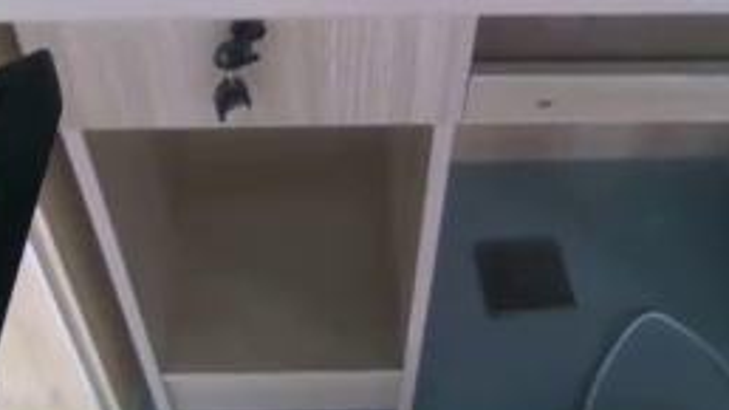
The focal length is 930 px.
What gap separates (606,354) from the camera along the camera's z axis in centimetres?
108.6

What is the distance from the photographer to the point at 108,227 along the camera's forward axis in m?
0.711

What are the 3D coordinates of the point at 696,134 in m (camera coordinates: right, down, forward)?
(0.424, -0.091, 1.215)

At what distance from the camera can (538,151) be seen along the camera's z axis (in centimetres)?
122.2

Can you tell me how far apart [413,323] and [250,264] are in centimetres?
22.7

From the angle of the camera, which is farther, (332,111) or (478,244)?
(478,244)

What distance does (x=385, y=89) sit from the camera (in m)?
0.589

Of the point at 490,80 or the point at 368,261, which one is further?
the point at 368,261

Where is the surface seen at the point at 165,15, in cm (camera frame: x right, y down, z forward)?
(-11.1, -10.5, 50.9)

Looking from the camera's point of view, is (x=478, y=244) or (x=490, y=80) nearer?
(x=490, y=80)

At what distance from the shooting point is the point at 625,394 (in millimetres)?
1064

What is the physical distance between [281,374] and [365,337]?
0.092 m

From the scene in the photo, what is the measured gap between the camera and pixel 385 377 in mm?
953

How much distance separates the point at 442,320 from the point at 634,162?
34.6 centimetres

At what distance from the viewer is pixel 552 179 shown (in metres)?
1.204

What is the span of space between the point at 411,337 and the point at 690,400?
14.97 inches

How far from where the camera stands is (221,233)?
39.91 inches

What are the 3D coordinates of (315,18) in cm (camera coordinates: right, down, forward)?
(-2.9, -10.8, 53.6)

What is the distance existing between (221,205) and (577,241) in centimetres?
43.7

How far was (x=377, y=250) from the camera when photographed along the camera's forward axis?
101.3 cm

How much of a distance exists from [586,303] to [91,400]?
567mm
